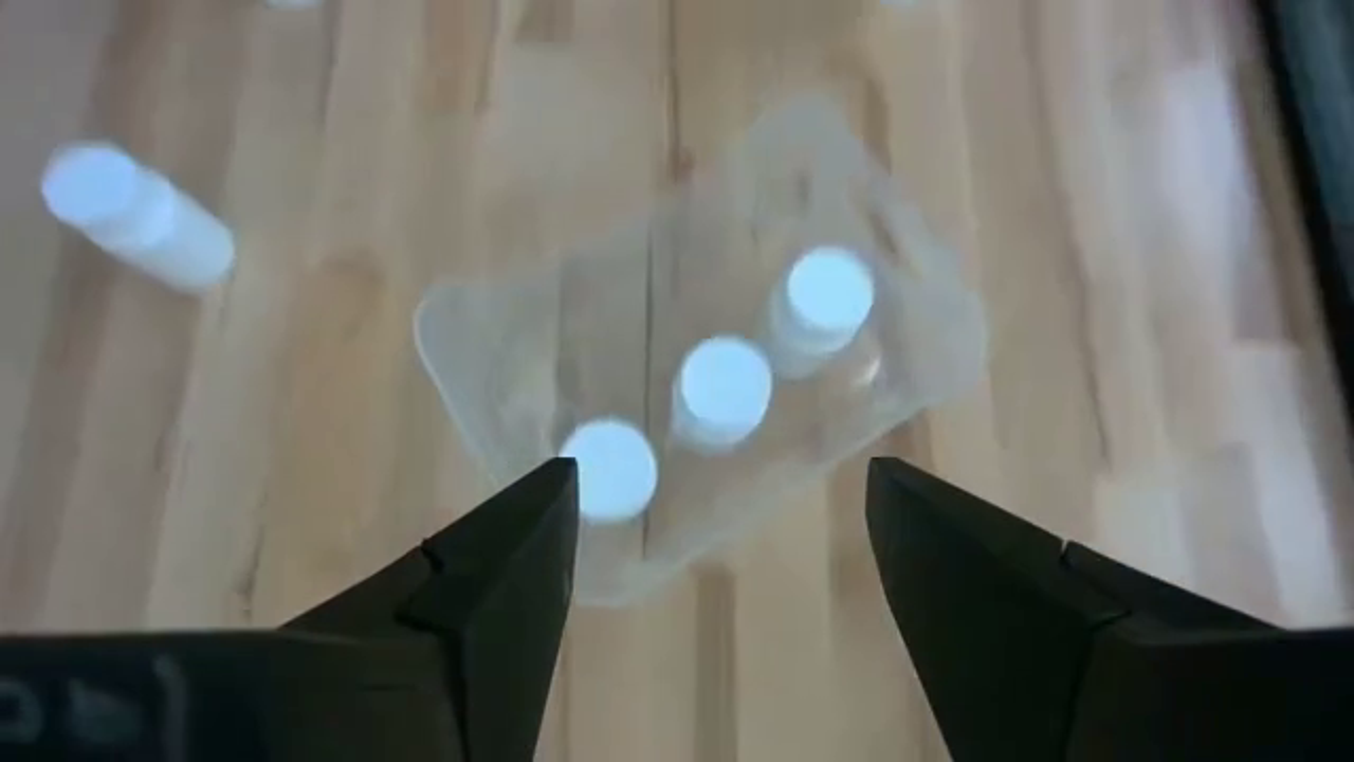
Input: Trimming a strip off just one side edge, which side, right or left, would you crop to cut out the white cap near column 608, row 447 but keep the bottle near column 111, row 197?
Output: right
Input: If paper is unrolled rightward across the image from beyond both, which of the white cap near column 608, row 447 or the bottle near column 111, row 197 vanishes under it first?
Output: the bottle
Input: If pixels are streamed from the bottom row upward, does the white cap near column 608, row 447 arrive before the bottle near column 111, row 197?
Output: yes
